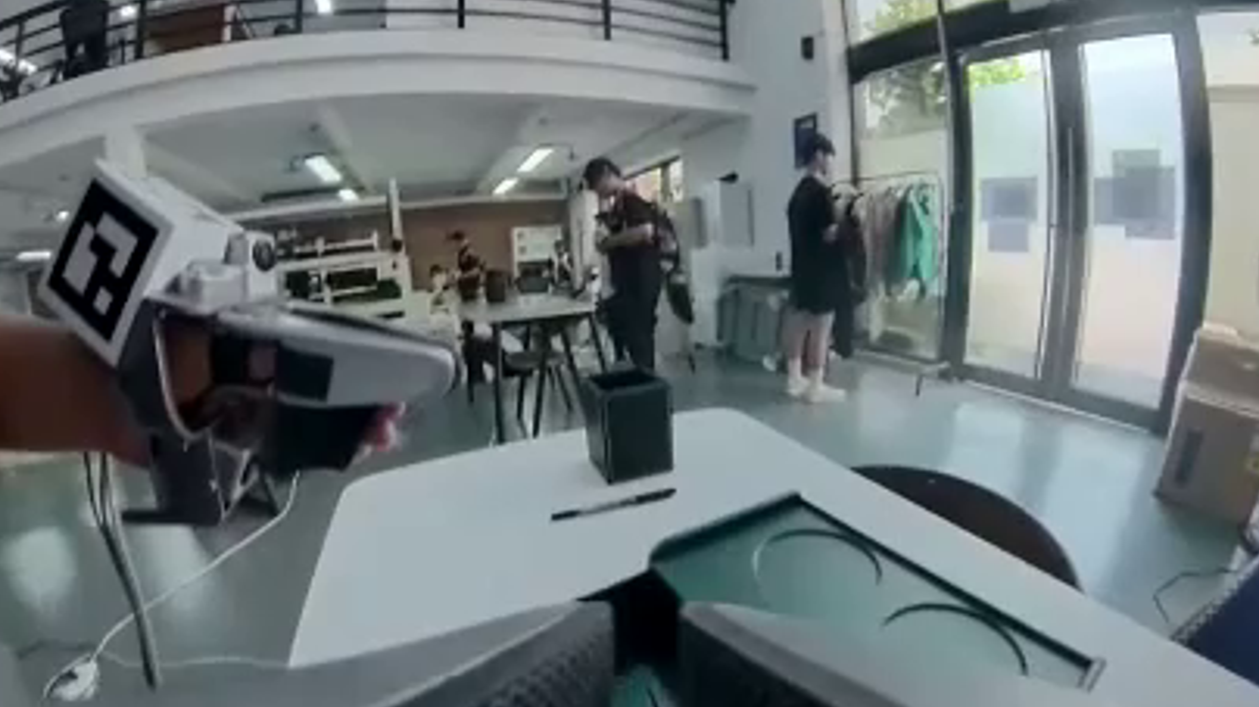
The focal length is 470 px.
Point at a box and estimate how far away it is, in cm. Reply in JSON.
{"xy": [631, 412], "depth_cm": 53.7}
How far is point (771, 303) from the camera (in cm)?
381.5
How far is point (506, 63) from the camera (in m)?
3.231
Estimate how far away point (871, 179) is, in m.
3.429
